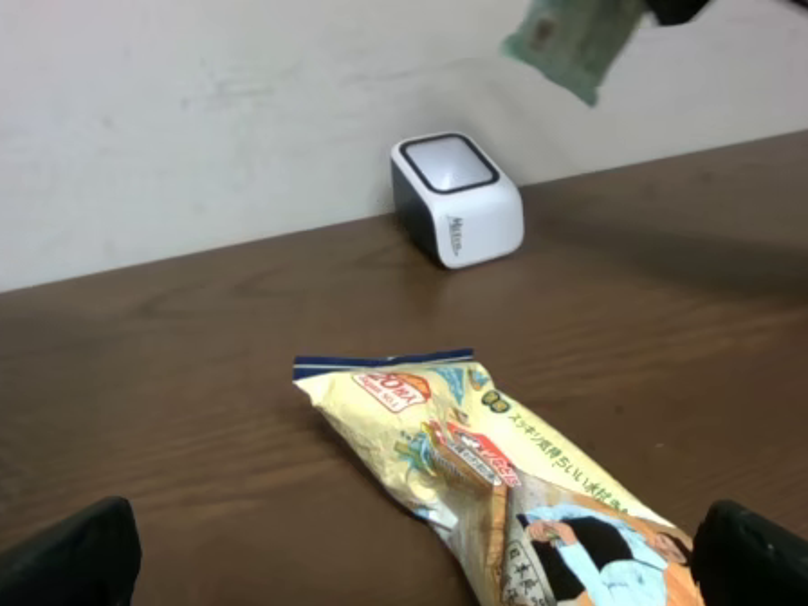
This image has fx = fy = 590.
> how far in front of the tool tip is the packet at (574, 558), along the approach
roughly 75 mm
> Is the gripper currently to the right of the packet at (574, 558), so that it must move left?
nope
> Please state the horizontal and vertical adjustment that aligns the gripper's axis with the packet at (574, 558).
right by 57 mm and down by 89 mm
